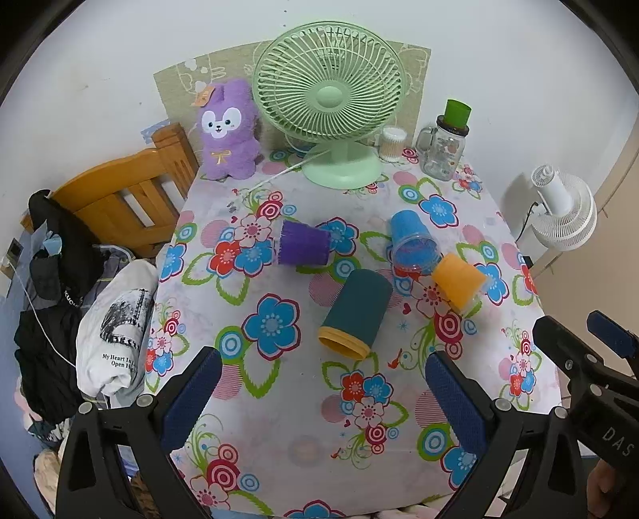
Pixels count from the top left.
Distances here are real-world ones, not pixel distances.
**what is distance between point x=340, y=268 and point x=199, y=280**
23.6 cm

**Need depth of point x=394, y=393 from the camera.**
28.8 cm

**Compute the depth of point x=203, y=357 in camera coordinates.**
9.5 cm

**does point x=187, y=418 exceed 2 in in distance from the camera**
yes

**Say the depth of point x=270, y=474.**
23.7 cm

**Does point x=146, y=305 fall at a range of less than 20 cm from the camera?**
no

